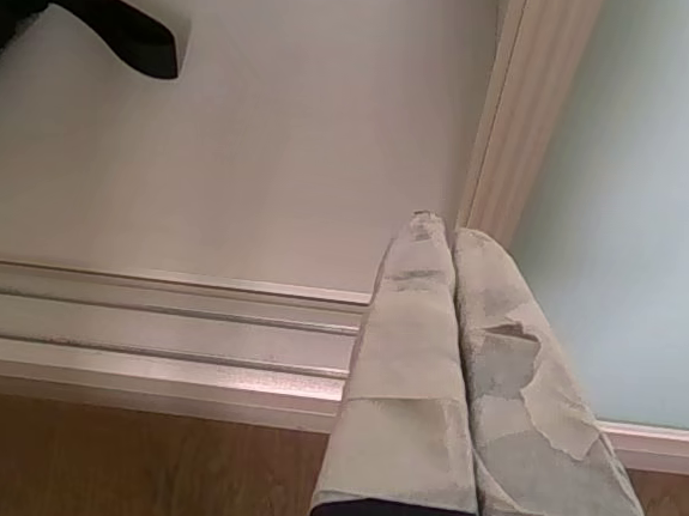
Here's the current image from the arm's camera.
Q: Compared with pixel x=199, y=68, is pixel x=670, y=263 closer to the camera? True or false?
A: True
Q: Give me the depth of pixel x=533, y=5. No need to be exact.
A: 24 centimetres
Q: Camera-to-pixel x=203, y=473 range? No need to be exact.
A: 68 centimetres
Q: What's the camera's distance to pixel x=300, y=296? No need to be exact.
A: 68 centimetres
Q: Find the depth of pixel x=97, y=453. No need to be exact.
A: 69 centimetres
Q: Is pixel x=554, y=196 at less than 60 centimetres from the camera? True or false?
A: True
